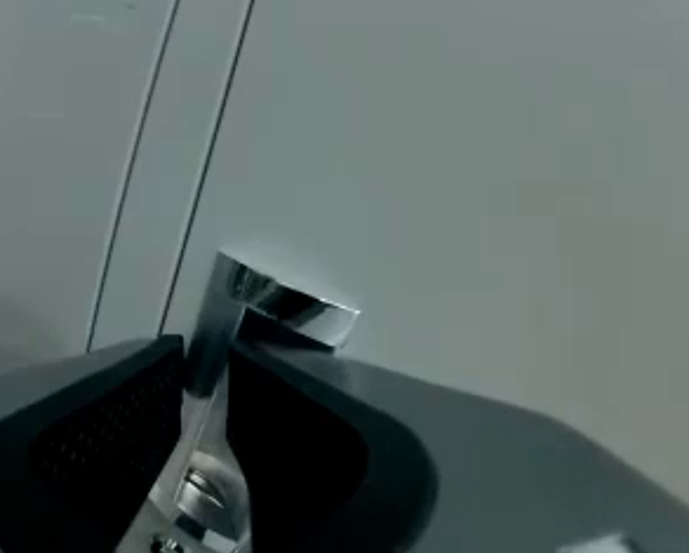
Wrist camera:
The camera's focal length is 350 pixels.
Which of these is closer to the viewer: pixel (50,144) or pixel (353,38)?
pixel (353,38)
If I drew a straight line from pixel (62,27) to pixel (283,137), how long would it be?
5.3 inches
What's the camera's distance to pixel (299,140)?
3.5 inches
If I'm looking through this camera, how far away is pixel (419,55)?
3.1 inches
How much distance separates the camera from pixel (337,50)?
3.2 inches
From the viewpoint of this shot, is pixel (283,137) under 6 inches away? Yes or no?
yes
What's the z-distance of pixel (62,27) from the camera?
4.0 inches
